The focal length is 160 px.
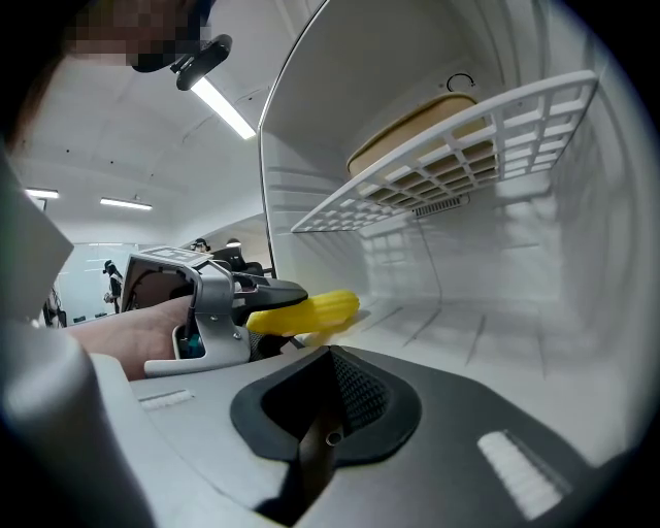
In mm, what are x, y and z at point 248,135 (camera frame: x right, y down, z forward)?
(-1160, -1865, 1655)

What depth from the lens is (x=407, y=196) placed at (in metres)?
0.172

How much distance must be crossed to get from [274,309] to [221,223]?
3.928m

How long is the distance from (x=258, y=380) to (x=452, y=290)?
27.9 centimetres

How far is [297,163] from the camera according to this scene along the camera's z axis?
28.6cm

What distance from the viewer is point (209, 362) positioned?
0.243ft

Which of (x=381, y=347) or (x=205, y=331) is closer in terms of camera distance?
(x=205, y=331)

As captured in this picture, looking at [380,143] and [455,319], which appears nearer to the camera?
[380,143]

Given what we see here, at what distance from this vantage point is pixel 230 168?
264.4 cm

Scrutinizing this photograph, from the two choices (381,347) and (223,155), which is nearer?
(381,347)

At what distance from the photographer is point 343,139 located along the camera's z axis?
30.8 cm

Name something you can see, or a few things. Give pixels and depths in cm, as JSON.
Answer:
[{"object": "corn", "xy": [309, 307], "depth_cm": 19.7}]

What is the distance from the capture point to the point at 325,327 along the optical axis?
7.90 inches

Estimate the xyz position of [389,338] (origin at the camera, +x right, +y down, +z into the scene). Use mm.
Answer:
(71, 85, 172)

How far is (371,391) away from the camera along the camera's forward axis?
66mm

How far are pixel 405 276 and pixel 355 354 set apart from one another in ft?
0.776

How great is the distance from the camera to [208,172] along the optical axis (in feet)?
8.657

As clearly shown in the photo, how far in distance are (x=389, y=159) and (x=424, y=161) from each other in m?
0.032
